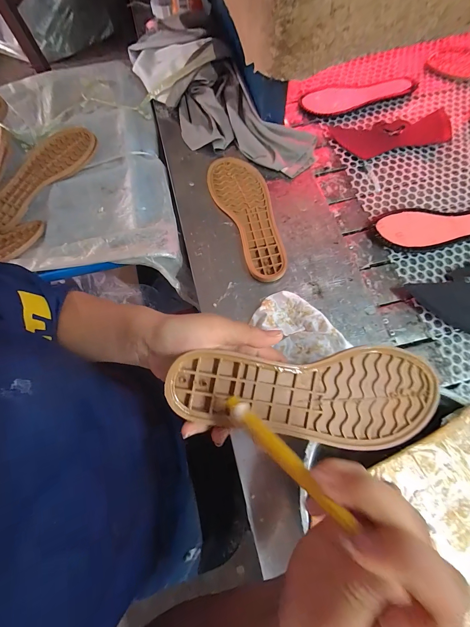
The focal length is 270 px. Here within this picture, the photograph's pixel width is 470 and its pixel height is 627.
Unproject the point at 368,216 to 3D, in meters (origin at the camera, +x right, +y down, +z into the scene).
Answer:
(0.225, -0.162, 0.453)

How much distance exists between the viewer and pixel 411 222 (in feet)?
1.41

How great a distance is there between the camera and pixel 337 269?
1.301 ft

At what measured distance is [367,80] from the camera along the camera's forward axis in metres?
0.56

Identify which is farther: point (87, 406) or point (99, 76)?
point (99, 76)

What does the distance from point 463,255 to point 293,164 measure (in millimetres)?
307

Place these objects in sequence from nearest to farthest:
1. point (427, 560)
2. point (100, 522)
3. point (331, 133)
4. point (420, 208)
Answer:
1. point (427, 560)
2. point (100, 522)
3. point (420, 208)
4. point (331, 133)

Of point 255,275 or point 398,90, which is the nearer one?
point 255,275

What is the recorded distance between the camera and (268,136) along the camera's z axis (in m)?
0.47

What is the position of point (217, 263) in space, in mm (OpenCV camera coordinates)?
(-26, -75, 404)

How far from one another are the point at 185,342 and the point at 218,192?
0.33 metres

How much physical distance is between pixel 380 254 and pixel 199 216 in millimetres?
296

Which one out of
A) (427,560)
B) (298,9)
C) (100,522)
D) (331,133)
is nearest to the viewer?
(427,560)

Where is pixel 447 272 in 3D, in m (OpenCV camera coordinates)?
(0.328, -0.063, 0.415)

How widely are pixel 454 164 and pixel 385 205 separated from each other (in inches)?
5.99

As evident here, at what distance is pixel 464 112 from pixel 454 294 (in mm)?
395

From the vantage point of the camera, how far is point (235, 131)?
48.5 cm

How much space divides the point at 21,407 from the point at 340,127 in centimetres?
64.7

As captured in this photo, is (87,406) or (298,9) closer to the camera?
(87,406)

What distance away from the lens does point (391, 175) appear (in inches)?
18.61

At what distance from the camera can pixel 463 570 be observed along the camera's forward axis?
0.22m

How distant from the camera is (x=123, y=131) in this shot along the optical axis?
20.31 inches

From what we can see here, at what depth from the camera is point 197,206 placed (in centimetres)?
44.4
